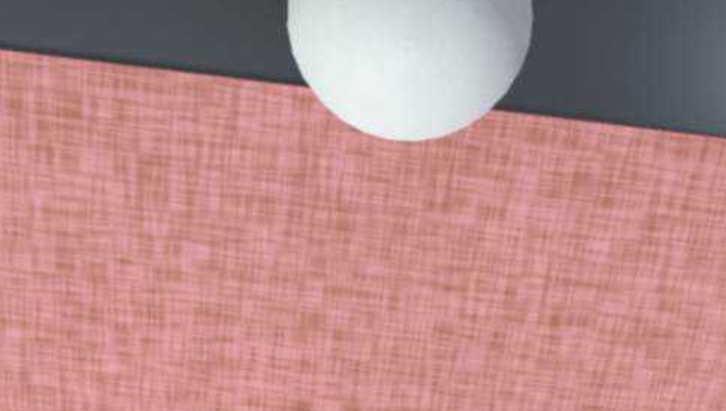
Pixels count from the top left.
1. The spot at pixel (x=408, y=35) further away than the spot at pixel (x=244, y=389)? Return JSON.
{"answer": false}
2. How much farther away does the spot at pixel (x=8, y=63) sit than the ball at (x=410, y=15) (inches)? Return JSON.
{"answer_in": 2.6}
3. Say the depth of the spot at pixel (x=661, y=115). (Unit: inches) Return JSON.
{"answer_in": 11.7}
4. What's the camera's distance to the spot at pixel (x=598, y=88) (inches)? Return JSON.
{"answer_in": 11.7}
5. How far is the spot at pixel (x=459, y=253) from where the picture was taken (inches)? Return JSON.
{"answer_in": 12.3}
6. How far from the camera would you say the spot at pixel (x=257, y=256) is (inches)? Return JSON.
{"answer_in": 12.5}
